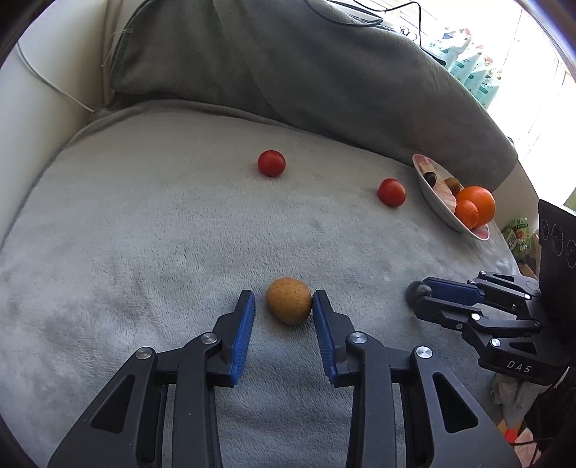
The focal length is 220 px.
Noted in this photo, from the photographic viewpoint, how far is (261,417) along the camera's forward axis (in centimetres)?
8.3

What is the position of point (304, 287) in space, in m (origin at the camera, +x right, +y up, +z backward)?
(0.011, -0.027, -0.120)

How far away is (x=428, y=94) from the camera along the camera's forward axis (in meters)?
0.217

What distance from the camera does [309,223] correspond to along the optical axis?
174 millimetres

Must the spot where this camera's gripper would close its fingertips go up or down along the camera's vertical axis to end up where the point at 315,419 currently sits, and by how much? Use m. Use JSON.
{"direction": "down", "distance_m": 0.060}

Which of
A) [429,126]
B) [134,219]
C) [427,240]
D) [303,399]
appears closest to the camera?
[303,399]

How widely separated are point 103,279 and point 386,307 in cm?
19.1

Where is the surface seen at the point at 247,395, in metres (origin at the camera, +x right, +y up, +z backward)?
(-0.018, -0.077, -0.088)

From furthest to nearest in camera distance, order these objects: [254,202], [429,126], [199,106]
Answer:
[429,126] → [199,106] → [254,202]

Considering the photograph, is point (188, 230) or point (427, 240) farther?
point (427, 240)

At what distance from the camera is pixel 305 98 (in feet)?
0.798

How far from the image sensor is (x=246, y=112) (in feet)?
0.857

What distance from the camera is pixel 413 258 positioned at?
0.611ft

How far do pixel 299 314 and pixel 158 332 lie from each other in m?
0.076

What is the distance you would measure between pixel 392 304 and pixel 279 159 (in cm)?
15.4

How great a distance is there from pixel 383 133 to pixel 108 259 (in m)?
0.363

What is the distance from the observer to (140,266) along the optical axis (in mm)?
113

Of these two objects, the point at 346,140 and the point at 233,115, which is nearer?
the point at 233,115

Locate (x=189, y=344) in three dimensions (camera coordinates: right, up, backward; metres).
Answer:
(-0.036, -0.041, -0.073)

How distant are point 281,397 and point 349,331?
0.052 meters

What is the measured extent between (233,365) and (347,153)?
28.3 centimetres

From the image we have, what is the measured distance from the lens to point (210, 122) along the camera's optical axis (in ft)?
0.768

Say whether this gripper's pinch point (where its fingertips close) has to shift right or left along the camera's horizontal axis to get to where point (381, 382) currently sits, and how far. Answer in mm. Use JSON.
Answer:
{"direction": "right", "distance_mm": 31}

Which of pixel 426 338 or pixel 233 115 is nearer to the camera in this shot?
pixel 426 338

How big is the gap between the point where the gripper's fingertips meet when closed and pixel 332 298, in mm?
33

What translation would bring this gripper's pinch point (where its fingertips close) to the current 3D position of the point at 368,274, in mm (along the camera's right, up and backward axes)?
(66, 8, -29)

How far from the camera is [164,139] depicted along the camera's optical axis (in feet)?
0.629
